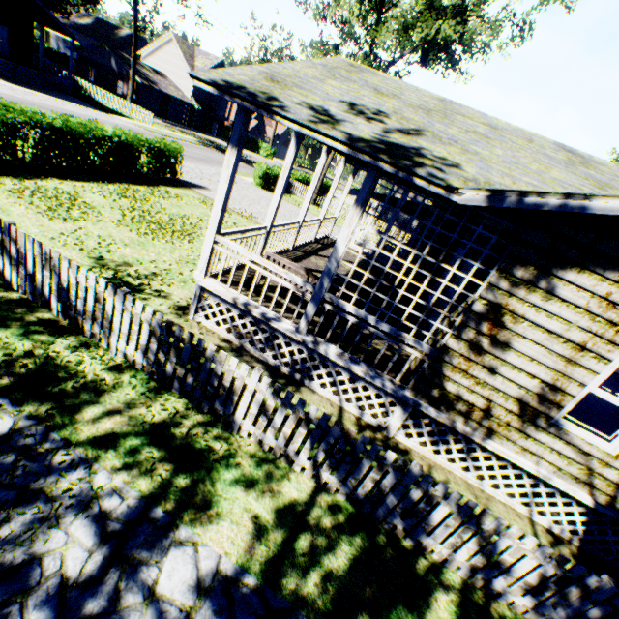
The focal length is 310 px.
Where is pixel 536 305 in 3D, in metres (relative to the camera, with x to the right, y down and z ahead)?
(3.47, -0.07, 4.73)

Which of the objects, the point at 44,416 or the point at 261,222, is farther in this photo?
the point at 261,222

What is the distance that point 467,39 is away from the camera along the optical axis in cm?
2194

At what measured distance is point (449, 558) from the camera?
14.2 ft

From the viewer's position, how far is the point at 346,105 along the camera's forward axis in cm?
564

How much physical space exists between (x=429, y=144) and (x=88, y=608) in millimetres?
7244

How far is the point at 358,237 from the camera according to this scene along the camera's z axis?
23.4 m

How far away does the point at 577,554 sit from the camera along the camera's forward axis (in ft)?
18.3

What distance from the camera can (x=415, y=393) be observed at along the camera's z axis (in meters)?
5.83

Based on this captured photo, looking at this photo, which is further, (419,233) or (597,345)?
(419,233)

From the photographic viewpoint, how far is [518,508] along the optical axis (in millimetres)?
5930

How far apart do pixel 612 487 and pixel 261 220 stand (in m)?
16.6

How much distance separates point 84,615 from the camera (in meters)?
2.77

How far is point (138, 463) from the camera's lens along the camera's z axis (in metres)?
4.02

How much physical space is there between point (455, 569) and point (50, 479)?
17.9ft

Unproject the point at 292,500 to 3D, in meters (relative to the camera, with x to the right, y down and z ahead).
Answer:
(-0.24, 2.71, 4.40)

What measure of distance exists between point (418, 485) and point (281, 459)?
199cm

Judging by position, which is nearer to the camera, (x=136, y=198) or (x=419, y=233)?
(x=419, y=233)

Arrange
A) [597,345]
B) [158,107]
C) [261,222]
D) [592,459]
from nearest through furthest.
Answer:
[597,345]
[592,459]
[261,222]
[158,107]

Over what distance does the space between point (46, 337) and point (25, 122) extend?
972cm

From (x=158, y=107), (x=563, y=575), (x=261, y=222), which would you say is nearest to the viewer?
(x=563, y=575)

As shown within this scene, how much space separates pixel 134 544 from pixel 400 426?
4.74 m

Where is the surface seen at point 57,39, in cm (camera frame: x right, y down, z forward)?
(-5673, -6087, 6969)
